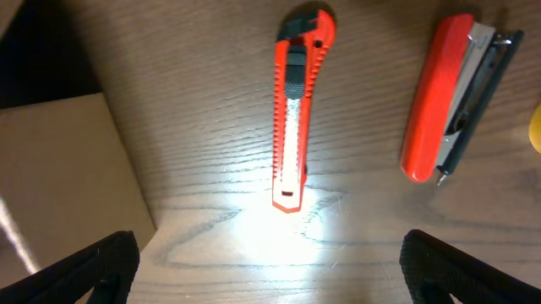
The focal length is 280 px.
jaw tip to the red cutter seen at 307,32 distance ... 136 mm.
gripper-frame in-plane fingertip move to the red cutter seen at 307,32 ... Right: 24 mm, up: 67 mm.
